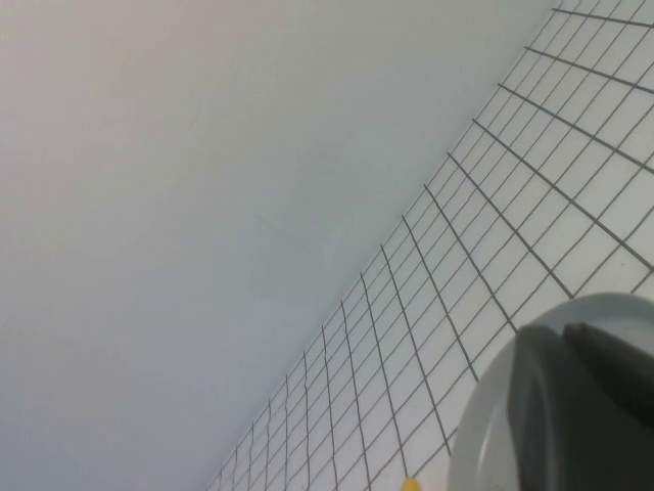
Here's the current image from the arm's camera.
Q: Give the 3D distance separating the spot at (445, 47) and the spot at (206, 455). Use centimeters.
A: About 68.4 centimeters, straight-line.
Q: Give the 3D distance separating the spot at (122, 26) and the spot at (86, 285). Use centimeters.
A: About 33.2 centimeters, straight-line.
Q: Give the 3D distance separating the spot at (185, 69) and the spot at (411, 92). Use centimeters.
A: About 25.8 centimeters, straight-line.
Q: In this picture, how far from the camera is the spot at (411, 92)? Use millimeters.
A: The camera is 724 millimeters from the spot at (411, 92).
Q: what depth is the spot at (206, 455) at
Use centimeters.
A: Maybe 96.9 centimeters.
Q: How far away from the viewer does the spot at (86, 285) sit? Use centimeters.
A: I'd say 81.2 centimeters.
